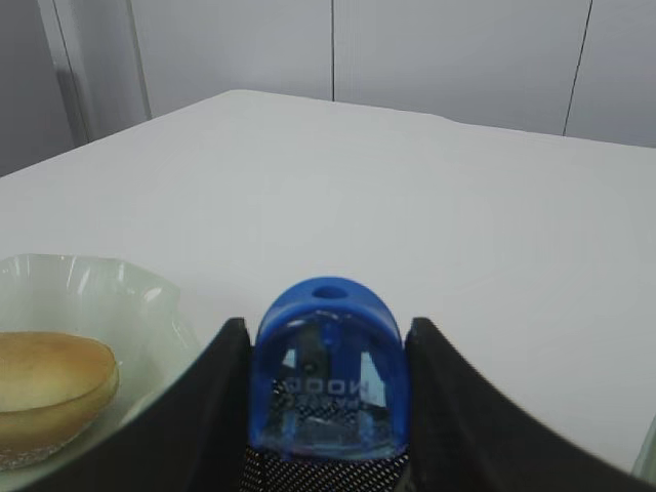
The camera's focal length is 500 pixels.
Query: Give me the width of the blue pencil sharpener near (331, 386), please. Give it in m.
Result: Approx. 0.032 m.
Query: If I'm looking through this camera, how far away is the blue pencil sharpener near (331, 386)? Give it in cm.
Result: Approx. 10.3 cm.
